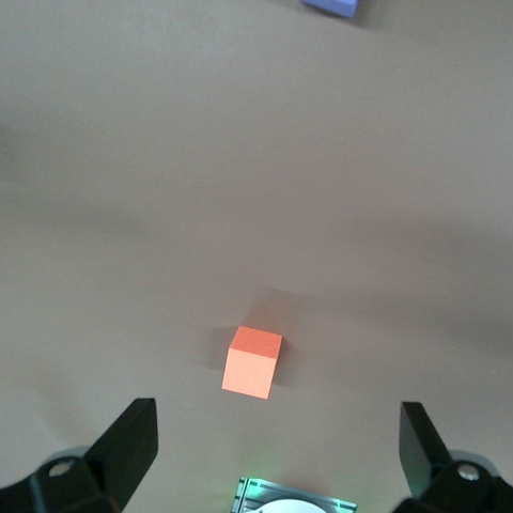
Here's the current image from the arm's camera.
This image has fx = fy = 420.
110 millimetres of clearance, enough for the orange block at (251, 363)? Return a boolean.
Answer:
true
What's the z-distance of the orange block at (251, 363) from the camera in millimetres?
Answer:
Maybe 514 millimetres.
